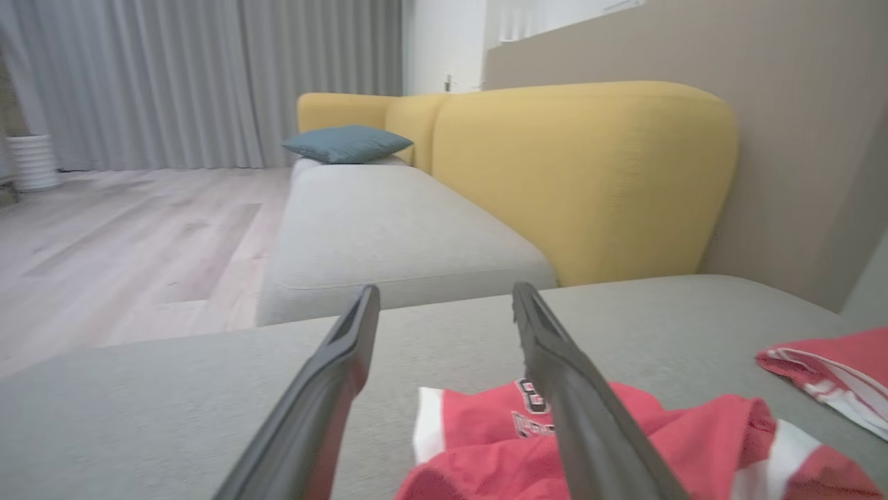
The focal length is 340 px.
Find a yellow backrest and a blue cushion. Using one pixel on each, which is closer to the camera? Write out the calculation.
Yellow backrest: pixel (583, 174), depth ~ 65.2 cm
Blue cushion: pixel (347, 142), depth ~ 156.8 cm
Comparison: 65.2 < 156.8
Closer: yellow backrest
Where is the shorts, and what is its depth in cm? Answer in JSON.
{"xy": [472, 431], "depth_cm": 20.3}
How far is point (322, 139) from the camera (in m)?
1.596
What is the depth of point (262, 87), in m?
3.025
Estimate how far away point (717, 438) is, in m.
0.190
